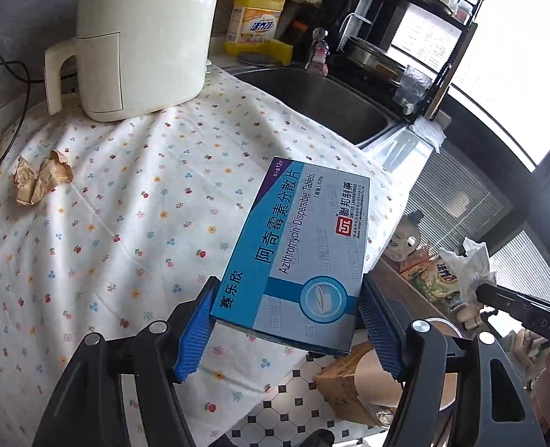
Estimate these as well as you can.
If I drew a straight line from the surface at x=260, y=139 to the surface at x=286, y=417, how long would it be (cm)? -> 107.8
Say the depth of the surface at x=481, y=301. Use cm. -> 15.6
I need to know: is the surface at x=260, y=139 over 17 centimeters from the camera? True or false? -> True
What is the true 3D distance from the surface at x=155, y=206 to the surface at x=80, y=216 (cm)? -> 8.4
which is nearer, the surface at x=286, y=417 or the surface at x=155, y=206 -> surface at x=155, y=206
